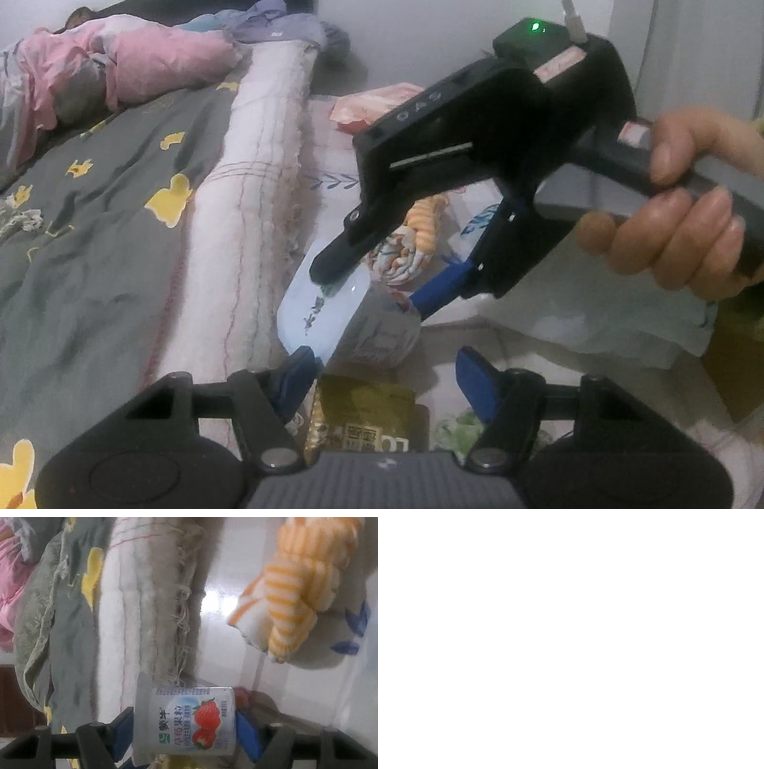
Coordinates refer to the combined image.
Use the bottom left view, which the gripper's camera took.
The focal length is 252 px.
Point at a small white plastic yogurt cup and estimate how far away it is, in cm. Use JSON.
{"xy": [186, 723], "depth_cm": 12.1}
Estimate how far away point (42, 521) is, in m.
0.626
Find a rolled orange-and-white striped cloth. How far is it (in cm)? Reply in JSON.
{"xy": [302, 583], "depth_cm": 11.1}
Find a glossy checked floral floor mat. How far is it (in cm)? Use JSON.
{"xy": [222, 610], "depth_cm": 19.6}
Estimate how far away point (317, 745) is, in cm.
7.4
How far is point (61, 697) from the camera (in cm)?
36.0
